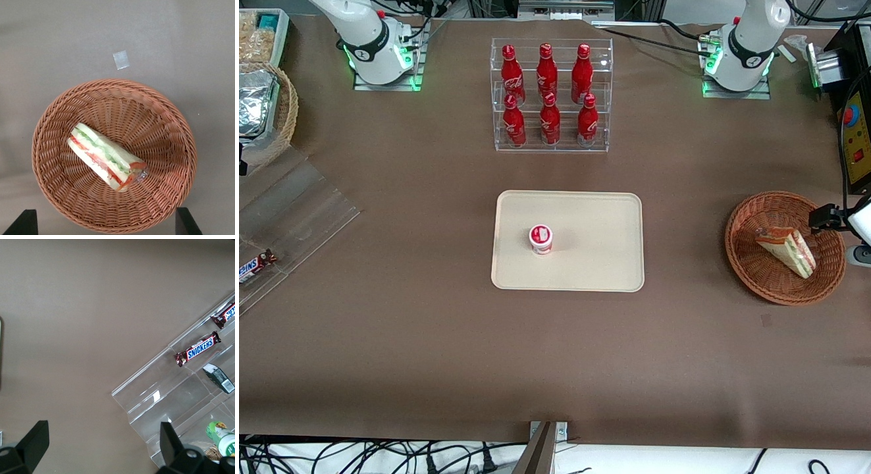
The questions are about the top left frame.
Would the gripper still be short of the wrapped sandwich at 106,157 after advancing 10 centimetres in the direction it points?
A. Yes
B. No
A
